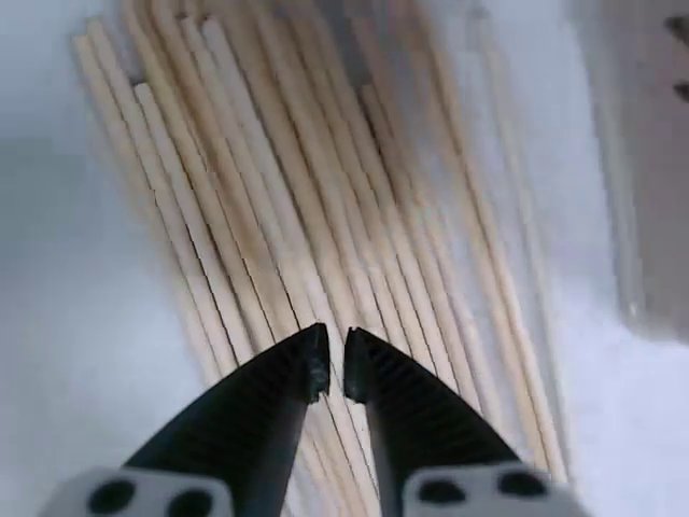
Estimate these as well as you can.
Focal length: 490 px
In this picture, how far from the camera is the wooden chopsticks seen at (324, 195)? I need it in cm.
about 16.4 cm
In this picture, how far from the camera is the spot at pixel (239, 437)? I need it in cm.
about 8.7 cm
In this picture, how far from the camera is the spot at pixel (202, 161)? I need it in cm.
about 15.4 cm
In this picture, how far from the camera is the spot at pixel (453, 240)? I need it in cm.
about 17.5 cm
In this picture, how far from the camera is the spot at pixel (433, 494)? I need it in cm.
about 7.1 cm
